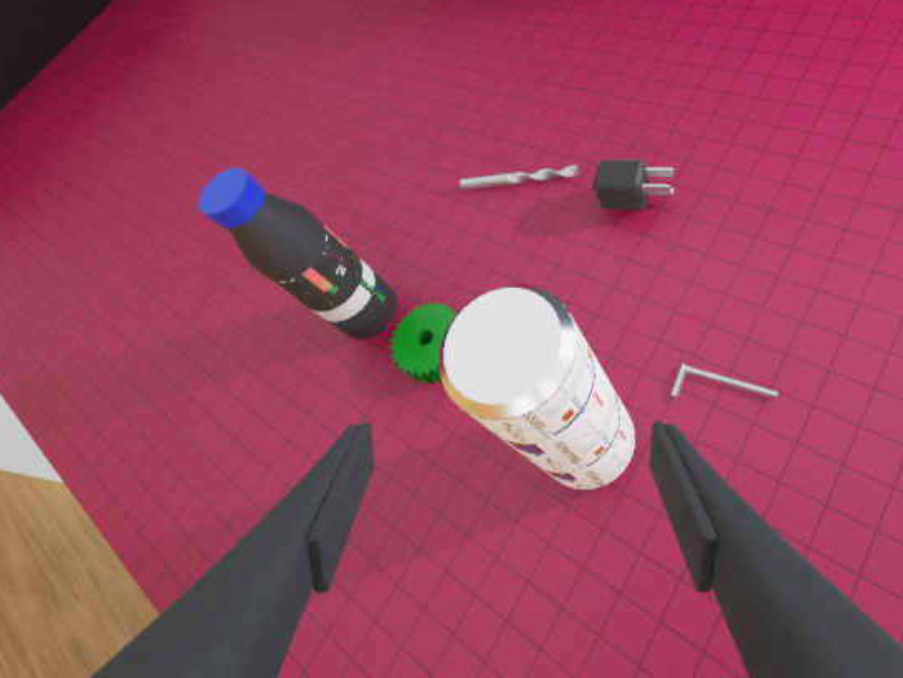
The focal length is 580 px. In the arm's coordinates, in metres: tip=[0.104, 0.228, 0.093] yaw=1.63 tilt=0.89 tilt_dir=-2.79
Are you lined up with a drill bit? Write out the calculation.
Drill bit: pixel (516, 177)
Where the gripper would land if lowered straight down: (634, 537)
Error right in the image ≈ -0.057 m
Error up in the image ≈ 0.243 m
Image right, in the arm's axes = (cos(yaw), sin(yaw)) = (cos(1.63), sin(1.63)) = (-0.059, 0.998)
Image up, in the arm's axes = (-sin(yaw), cos(yaw)) = (-0.998, -0.059)
Move = error right · image right + error up · image up = -0.057 · (-0.059, 0.998) + 0.243 · (-0.998, -0.059) = (-0.239, -0.071) m
Goal = tip + move = (0.104, 0.228) + (-0.239, -0.071) = (-0.135, 0.157) m
Distance to move = √((-0.239)² + (-0.071)²) = 0.249 m
Lined up (within 0.02 m)? 0.249 ≥ 0.02, so no
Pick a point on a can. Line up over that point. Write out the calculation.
Can: pixel (536, 384)
Where the gripper would land if lowered straight down: (634, 537)
Error right in the image ≈ -0.007 m
Error up in the image ≈ 0.031 m
Image right, in the arm's axes = (cos(yaw), sin(yaw)) = (cos(1.63), sin(1.63)) = (-0.059, 0.998)
Image up, in the arm's axes = (-sin(yaw), cos(yaw)) = (-0.998, -0.059)
Move = error right · image right + error up · image up = -0.007 · (-0.059, 0.998) + 0.031 · (-0.998, -0.059) = (-0.031, -0.009) m
Goal = tip + move = (0.104, 0.228) + (-0.031, -0.009) = (0.073, 0.219) m
Distance to move = √((-0.031)² + (-0.009)²) = 0.032 m
Lined up to begin with (within 0.02 m)? 0.032 ≥ 0.02, so no
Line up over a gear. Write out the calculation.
Gear: pixel (417, 341)
Where the gripper would land if lowered straight down: (634, 537)
Error right in the image ≈ -0.121 m
Error up in the image ≈ 0.117 m
Image right, in the arm's axes = (cos(yaw), sin(yaw)) = (cos(1.63), sin(1.63)) = (-0.059, 0.998)
Image up, in the arm's axes = (-sin(yaw), cos(yaw)) = (-0.998, -0.059)
Move = error right · image right + error up · image up = -0.121 · (-0.059, 0.998) + 0.117 · (-0.998, -0.059) = (-0.110, -0.128) m
Goal = tip + move = (0.104, 0.228) + (-0.110, -0.128) = (-0.006, 0.100) m
Distance to move = √((-0.110)² + (-0.128)²) = 0.169 m
Lined up to begin with (within 0.02 m)? 0.169 ≥ 0.02, so no
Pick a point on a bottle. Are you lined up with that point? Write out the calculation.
Bottle: pixel (300, 255)
Where the gripper would land if lowered straight down: (634, 537)
Error right in the image ≈ -0.156 m
Error up in the image ≈ 0.141 m
Image right, in the arm's axes = (cos(yaw), sin(yaw)) = (cos(1.63), sin(1.63)) = (-0.059, 0.998)
Image up, in the arm's axes = (-sin(yaw), cos(yaw)) = (-0.998, -0.059)
Move = error right · image right + error up · image up = -0.156 · (-0.059, 0.998) + 0.141 · (-0.998, -0.059) = (-0.132, -0.164) m
Goal = tip + move = (0.104, 0.228) + (-0.132, -0.164) = (-0.028, 0.064) m
Distance to move = √((-0.132)² + (-0.164)²) = 0.211 m
Lined up (within 0.02 m)? 0.211 ≥ 0.02, so no
